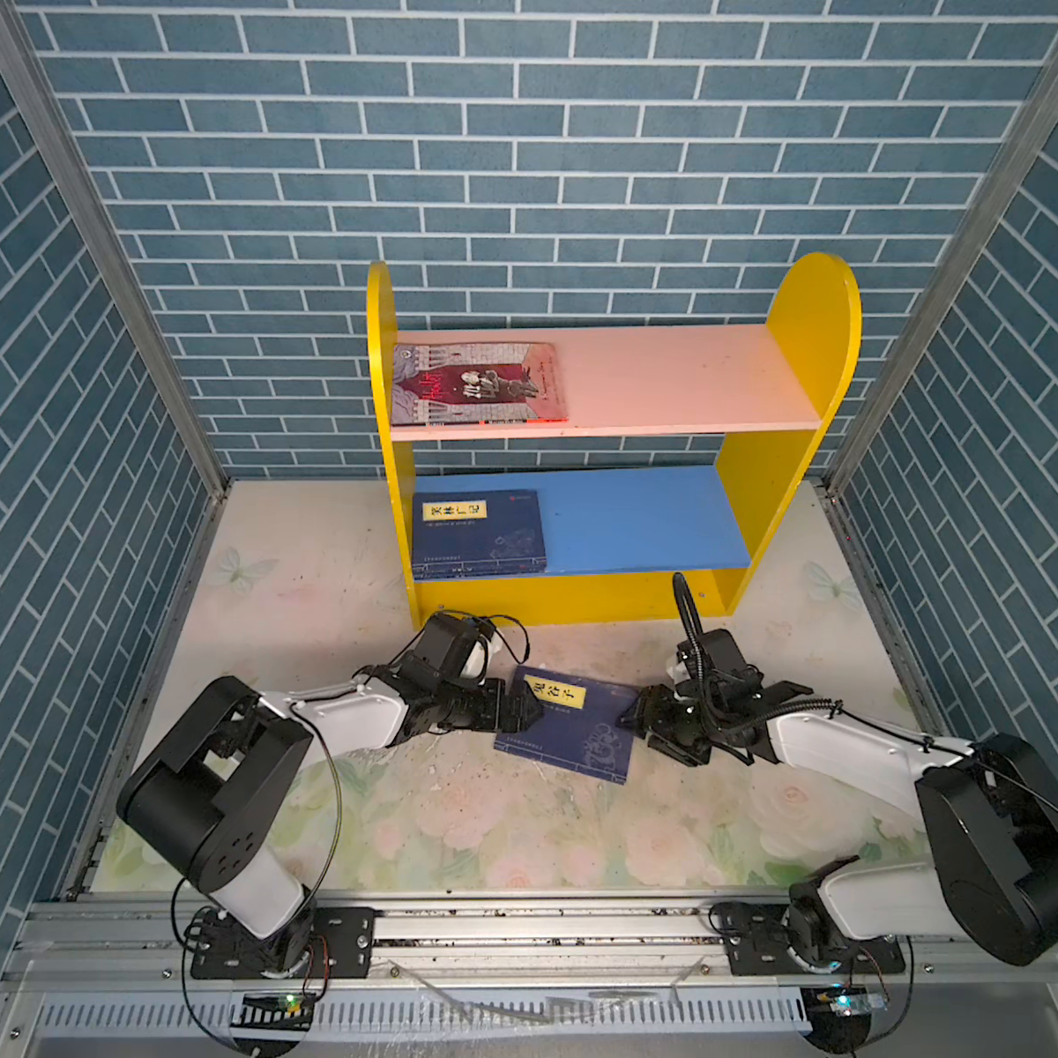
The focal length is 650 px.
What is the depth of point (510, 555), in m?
0.917
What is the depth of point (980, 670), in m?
0.903
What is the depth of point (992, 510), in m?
0.881
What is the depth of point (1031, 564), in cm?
81.1
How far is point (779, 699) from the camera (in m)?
0.660
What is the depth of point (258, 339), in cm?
105.5
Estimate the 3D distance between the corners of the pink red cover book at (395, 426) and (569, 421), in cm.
19.5
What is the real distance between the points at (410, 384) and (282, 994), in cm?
71.1
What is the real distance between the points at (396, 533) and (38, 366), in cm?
48.5
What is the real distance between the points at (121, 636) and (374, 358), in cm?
63.7
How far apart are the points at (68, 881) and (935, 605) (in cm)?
129.2
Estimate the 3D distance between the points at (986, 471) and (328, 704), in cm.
91.9
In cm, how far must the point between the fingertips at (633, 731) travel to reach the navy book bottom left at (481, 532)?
35.3
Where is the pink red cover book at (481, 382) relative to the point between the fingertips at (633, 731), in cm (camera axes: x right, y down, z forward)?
-20.7, -45.3, -13.8
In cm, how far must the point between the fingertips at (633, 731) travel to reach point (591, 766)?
7.7
